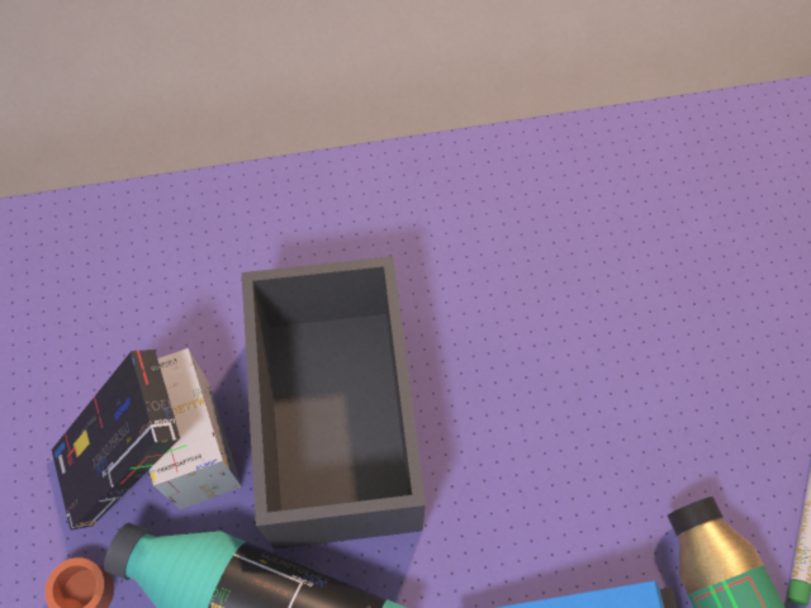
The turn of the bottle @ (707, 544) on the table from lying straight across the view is 70°.
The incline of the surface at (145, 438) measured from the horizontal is 52°.
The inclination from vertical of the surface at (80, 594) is 90°.
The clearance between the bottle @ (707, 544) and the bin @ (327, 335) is 5.8 inches.
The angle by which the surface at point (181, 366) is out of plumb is 90°.
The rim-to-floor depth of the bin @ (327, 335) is 2.9 inches.
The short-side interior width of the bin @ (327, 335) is 3.1 inches.
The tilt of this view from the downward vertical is 23°.
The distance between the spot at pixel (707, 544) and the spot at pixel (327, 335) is 10.6 inches.
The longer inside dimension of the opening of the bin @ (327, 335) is 5.5 inches.
